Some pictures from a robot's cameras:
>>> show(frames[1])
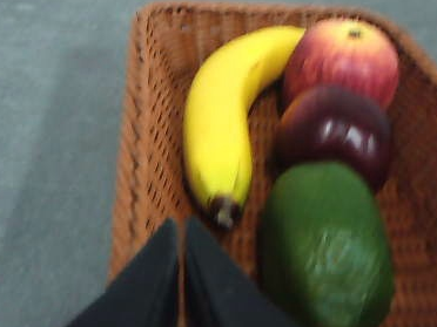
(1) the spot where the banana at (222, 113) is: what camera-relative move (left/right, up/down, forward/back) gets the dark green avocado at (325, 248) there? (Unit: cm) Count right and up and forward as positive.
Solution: (-3.4, 5.3, 8.5)
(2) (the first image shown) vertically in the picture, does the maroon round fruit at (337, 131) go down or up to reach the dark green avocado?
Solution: down
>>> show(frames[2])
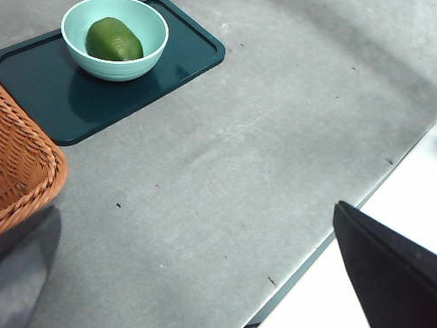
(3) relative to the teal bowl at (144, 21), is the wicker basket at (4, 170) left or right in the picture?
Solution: left
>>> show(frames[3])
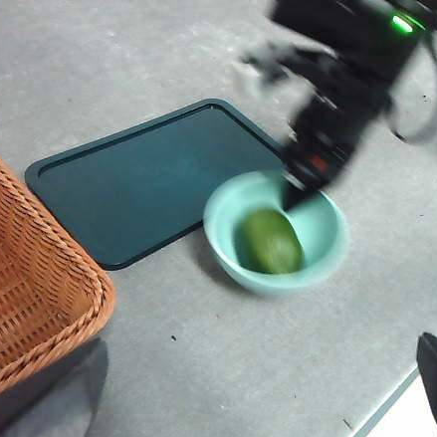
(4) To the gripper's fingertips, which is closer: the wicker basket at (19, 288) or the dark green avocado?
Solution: dark green avocado
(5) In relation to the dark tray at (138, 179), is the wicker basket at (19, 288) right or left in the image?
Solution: left
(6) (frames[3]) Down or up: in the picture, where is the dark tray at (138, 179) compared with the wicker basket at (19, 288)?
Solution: up
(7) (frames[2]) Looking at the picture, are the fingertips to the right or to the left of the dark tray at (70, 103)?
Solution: right
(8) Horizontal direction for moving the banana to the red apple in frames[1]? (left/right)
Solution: right
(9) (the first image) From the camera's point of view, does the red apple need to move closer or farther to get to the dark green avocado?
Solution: closer
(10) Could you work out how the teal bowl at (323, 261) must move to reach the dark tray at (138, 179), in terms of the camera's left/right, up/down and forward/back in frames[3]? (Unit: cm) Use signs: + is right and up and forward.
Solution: (-18.8, 8.4, 7.7)
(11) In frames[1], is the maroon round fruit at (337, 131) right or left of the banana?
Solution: right
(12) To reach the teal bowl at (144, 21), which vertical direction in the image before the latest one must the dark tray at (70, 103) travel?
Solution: up
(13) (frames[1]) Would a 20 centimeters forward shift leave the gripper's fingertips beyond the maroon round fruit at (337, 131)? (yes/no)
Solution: Yes
